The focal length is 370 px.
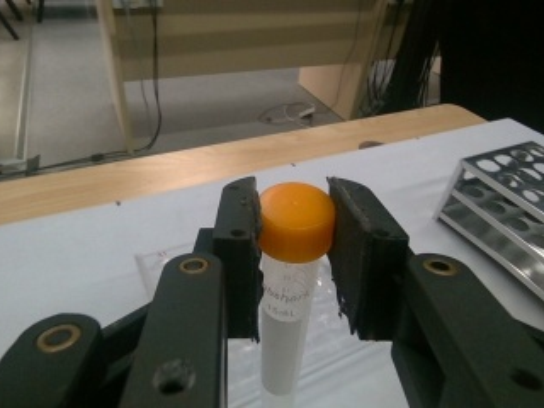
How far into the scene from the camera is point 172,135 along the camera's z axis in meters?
1.739

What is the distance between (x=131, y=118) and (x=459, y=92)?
4.802ft

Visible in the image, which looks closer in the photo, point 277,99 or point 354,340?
point 354,340

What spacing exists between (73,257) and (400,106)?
58.79 inches

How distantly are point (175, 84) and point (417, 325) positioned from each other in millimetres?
2341

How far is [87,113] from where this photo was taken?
188.0cm

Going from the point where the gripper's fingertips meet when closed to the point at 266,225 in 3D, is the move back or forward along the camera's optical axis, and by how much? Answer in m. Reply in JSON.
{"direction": "back", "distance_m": 0.019}

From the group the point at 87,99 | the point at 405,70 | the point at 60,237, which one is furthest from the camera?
the point at 87,99

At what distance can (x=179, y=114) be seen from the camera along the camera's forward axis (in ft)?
6.232

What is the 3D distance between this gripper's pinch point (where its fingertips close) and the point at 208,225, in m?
0.240

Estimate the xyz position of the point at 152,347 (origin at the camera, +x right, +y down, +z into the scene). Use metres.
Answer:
(-0.017, 0.020, 0.051)

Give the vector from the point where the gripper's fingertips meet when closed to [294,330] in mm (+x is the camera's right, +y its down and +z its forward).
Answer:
(2, 32, 0)

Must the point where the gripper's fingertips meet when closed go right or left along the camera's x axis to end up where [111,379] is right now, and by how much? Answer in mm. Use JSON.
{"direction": "left", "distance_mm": 31}

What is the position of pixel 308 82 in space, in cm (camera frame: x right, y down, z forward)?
(21.7, -73.0, 222.1)

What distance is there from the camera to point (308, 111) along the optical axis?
2047 mm

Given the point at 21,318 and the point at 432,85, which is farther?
the point at 432,85

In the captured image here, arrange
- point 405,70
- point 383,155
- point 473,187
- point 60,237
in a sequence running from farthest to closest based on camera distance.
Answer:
point 405,70, point 383,155, point 473,187, point 60,237

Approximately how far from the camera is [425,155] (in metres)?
0.484

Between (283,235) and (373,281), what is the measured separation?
2.4 cm

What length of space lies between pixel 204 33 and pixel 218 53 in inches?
3.87

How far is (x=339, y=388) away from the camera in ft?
0.793

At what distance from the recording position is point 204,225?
34.3cm

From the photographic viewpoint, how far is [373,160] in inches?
18.20

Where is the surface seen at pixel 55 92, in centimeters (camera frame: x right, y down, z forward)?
(-123.8, -63.7, 202.8)

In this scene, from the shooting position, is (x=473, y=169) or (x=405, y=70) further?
(x=405, y=70)

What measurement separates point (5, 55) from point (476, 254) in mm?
3034

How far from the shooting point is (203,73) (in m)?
1.505
